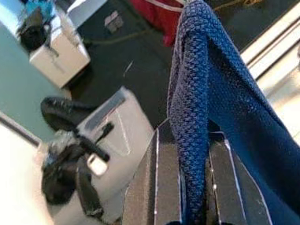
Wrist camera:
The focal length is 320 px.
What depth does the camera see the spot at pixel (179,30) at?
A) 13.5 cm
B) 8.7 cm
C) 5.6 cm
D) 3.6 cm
B
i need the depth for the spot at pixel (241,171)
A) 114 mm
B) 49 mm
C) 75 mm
C
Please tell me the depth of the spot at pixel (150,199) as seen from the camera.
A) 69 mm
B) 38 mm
A
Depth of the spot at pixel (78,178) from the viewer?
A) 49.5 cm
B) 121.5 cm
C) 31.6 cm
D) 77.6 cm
B
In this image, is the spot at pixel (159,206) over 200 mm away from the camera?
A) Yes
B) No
B
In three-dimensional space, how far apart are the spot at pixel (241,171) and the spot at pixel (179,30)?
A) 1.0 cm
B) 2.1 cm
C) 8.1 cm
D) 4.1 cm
D
